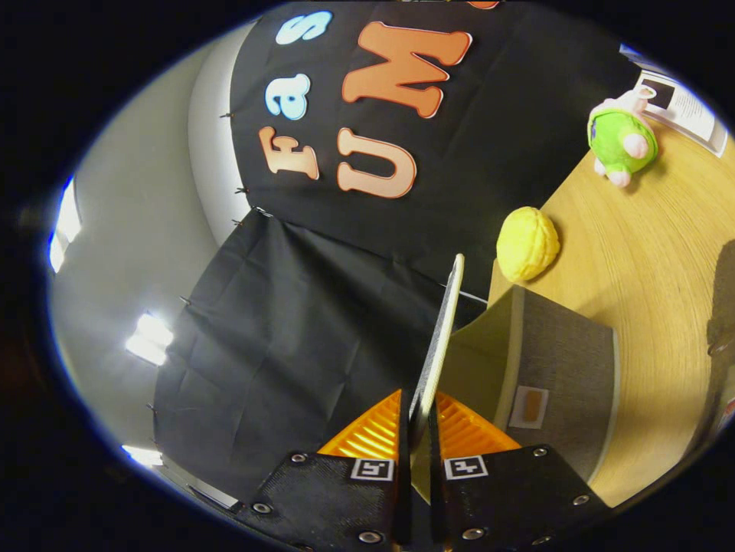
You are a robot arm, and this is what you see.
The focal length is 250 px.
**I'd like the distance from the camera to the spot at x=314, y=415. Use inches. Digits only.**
33.7

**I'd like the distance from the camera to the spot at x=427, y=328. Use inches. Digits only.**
38.0

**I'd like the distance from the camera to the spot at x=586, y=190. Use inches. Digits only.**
13.7

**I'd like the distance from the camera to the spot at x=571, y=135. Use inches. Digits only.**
14.3

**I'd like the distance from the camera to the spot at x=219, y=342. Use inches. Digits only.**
42.3

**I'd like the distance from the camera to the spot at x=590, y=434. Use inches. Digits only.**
4.3

